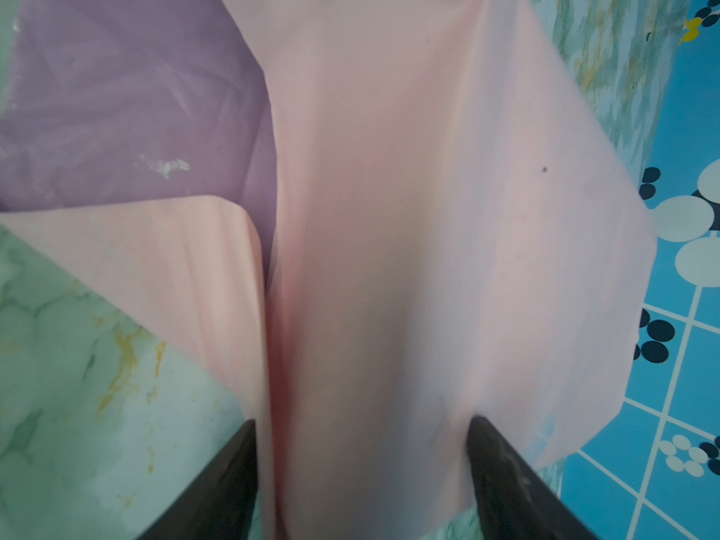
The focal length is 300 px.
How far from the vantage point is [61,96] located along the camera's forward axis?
77 millimetres

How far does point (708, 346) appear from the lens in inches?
14.16

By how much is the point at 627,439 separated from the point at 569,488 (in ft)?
0.352

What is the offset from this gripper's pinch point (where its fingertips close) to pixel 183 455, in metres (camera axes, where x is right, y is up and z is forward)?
(-0.070, -0.020, 0.024)

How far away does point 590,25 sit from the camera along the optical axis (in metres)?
0.243

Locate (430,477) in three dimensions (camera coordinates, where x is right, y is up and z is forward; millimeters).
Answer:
(20, -56, 88)

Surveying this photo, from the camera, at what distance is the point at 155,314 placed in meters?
0.098

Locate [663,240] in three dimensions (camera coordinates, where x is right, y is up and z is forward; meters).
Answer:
(0.397, 0.036, 0.397)

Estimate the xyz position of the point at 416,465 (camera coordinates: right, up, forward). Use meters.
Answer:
(0.016, -0.051, 0.086)

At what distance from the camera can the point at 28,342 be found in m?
0.085

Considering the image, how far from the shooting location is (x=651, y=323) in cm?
39.8

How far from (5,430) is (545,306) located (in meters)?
0.175

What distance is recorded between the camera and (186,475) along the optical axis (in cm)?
12.4

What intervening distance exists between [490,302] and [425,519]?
6.3cm

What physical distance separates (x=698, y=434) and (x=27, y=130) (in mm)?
596

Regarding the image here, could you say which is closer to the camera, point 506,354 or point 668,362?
point 506,354

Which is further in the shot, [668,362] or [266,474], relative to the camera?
[668,362]

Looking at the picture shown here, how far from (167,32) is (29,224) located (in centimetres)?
6.2

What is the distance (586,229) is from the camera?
12.0 centimetres

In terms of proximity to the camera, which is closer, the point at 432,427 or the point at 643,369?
the point at 432,427

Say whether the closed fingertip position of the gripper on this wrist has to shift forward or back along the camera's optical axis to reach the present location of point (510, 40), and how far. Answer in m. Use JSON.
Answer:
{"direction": "back", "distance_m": 0.021}

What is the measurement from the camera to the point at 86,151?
8.1 centimetres

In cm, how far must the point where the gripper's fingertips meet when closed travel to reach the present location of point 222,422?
6.6

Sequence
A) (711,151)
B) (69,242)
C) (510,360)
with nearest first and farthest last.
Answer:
(69,242), (510,360), (711,151)

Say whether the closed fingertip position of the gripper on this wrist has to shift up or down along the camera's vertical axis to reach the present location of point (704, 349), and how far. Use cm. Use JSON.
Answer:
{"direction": "down", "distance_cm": 3.9}

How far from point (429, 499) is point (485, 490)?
0.017 metres

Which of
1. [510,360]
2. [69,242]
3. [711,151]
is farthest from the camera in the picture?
[711,151]
